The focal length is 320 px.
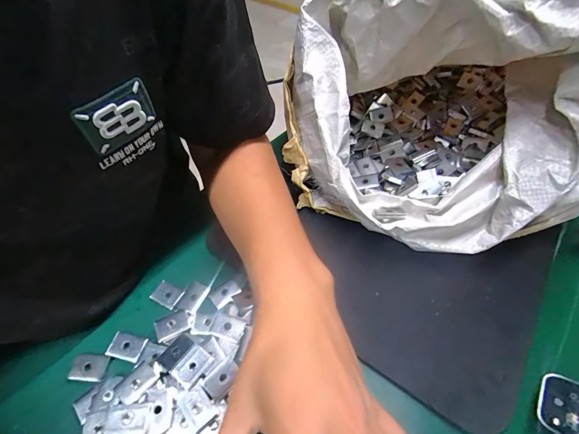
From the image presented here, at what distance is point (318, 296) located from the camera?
21.0 centimetres

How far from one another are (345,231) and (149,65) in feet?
0.756

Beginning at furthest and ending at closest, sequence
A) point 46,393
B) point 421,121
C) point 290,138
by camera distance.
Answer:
1. point 421,121
2. point 290,138
3. point 46,393

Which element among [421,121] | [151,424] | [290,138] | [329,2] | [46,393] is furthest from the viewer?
[421,121]

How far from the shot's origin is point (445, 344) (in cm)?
26.4

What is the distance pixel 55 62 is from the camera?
0.160m

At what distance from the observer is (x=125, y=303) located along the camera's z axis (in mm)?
294

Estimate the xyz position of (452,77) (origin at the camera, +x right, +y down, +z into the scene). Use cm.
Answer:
(23.2, -19.8, 45.1)

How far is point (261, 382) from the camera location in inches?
6.71

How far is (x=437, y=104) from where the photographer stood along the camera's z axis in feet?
1.459

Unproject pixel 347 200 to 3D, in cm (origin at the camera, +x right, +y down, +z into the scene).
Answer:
(5.6, -1.6, 30.7)

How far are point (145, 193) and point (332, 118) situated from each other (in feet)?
0.610

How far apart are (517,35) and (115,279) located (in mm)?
398

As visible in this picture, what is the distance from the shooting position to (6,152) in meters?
0.161

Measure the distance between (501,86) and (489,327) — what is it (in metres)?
0.316

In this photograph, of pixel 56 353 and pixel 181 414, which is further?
pixel 56 353

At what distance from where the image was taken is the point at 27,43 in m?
0.150

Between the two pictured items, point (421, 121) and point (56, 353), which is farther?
point (421, 121)

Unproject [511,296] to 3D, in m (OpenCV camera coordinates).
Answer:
(0.204, 0.073, 0.292)

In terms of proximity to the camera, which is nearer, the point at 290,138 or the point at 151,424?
the point at 151,424

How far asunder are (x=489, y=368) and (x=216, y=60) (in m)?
0.312

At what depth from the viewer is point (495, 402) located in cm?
23.5

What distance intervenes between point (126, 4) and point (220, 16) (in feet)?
0.206
